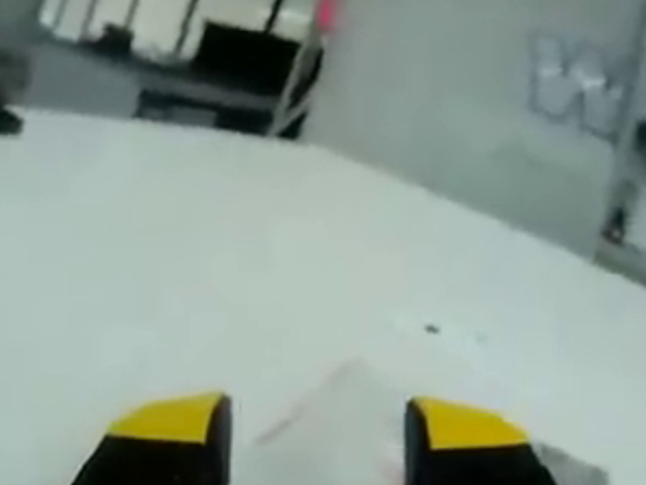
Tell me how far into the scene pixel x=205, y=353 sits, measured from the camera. The camera is 0.6 ft from pixel x=205, y=353.
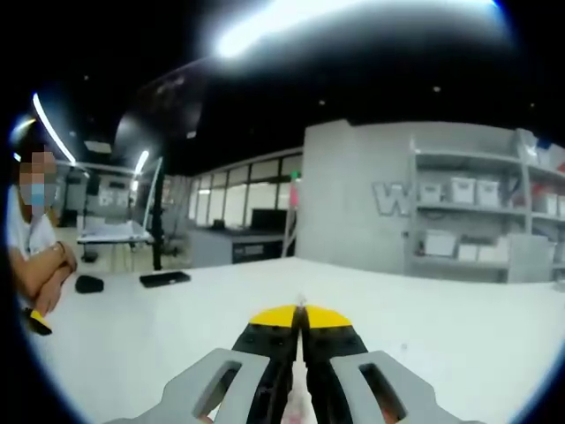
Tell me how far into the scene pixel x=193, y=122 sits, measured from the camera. The camera is 1.4 ft from pixel x=193, y=122.
